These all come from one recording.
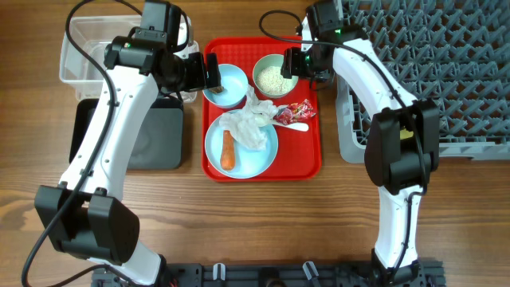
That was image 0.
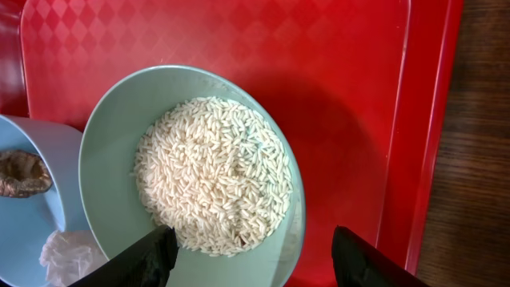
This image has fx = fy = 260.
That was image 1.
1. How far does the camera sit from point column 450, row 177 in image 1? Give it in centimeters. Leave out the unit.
12.5
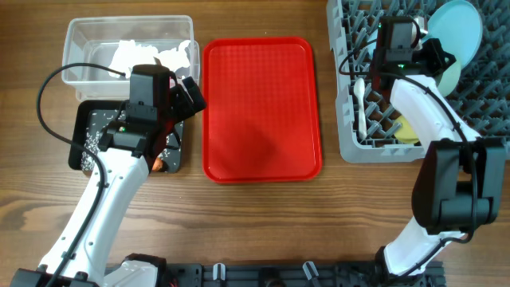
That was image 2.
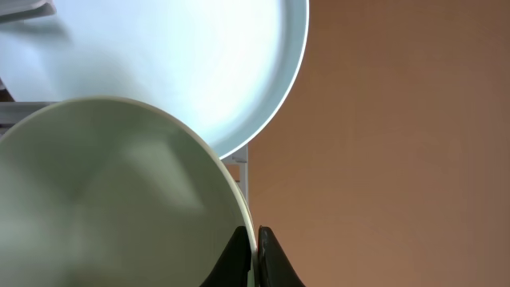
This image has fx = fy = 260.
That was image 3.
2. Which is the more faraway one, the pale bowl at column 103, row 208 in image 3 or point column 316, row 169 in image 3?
point column 316, row 169 in image 3
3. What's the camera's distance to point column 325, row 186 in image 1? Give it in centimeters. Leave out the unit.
14.3
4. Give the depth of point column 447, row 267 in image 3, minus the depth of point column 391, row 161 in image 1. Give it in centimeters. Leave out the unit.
28.7
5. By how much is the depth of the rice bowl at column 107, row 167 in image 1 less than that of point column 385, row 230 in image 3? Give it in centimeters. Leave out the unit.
29.1
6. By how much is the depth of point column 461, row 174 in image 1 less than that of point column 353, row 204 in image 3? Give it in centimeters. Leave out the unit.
32.2
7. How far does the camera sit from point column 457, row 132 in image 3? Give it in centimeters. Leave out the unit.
39.9
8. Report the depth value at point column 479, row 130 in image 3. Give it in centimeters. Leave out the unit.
39.1
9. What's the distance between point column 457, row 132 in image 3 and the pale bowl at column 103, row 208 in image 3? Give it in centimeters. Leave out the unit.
47.5
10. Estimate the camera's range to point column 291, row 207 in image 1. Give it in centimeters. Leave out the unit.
13.8
